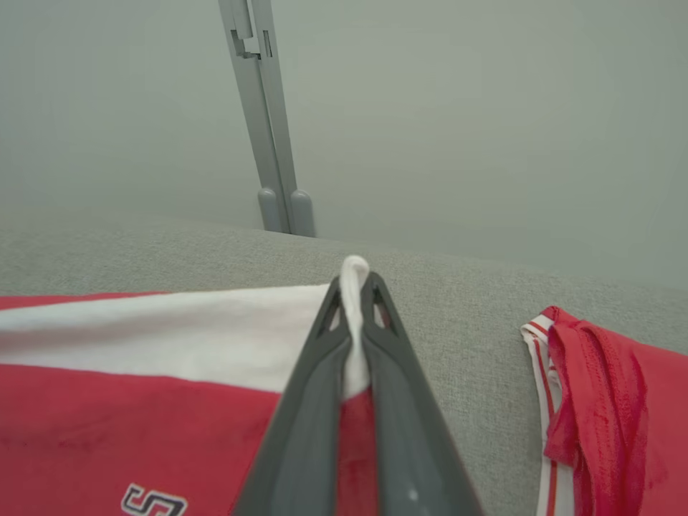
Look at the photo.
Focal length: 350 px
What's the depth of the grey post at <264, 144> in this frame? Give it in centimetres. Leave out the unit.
63
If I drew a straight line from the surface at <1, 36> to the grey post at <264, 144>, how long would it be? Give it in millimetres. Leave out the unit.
535
